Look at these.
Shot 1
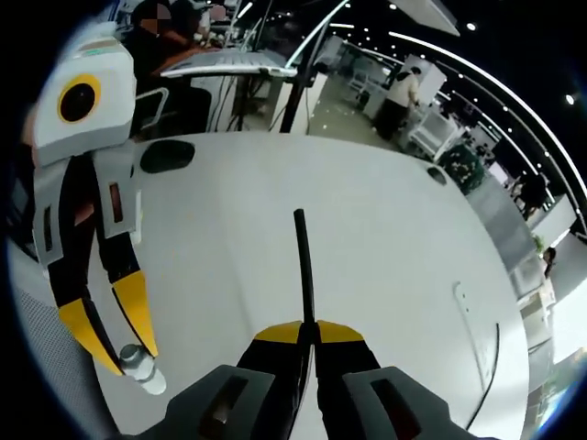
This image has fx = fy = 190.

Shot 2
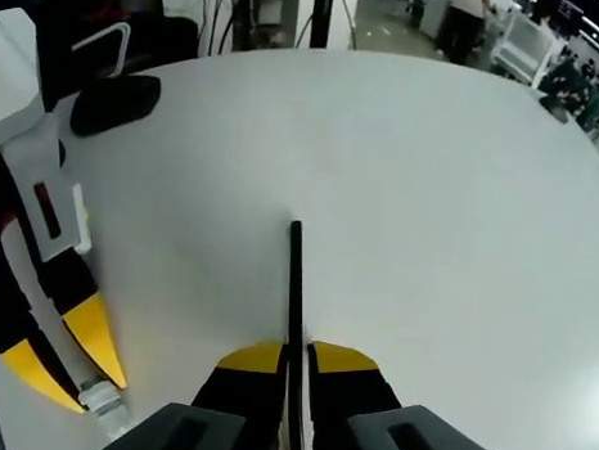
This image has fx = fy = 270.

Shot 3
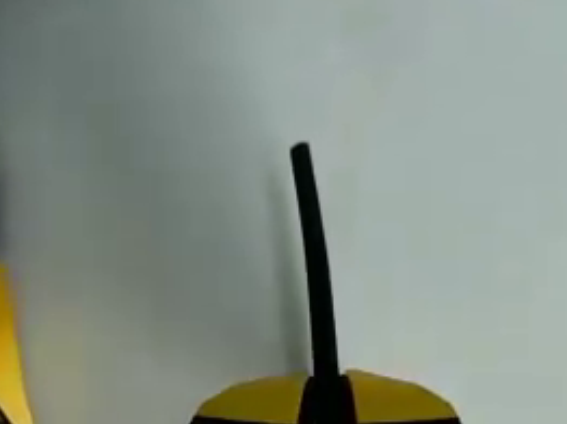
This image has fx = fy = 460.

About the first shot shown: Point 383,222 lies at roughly 33.0 cm from the camera.
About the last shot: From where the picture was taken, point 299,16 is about 19.5 cm away.
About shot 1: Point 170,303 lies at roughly 15.2 cm from the camera.
